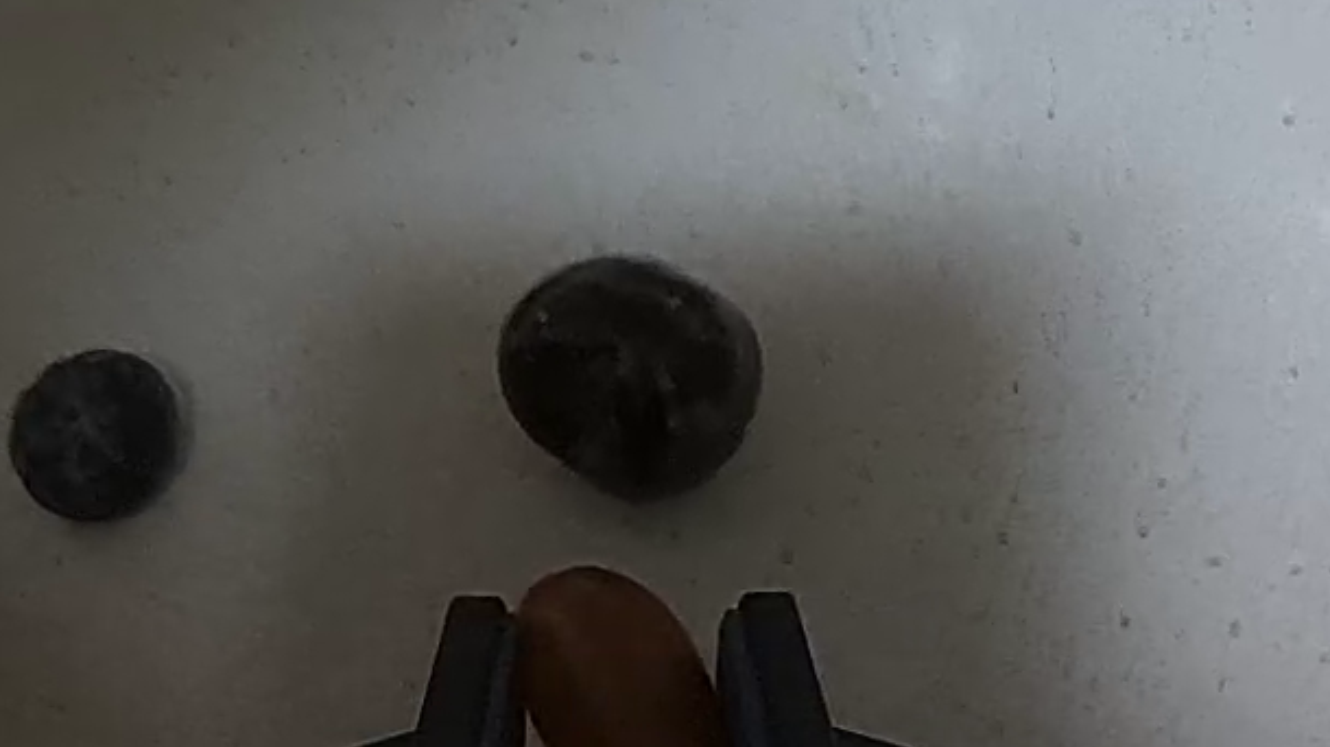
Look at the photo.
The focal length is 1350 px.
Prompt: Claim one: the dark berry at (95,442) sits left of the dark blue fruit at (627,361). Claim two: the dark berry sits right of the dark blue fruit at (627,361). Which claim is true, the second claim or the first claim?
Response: the first claim

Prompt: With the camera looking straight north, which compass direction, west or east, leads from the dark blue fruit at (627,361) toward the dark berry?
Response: west

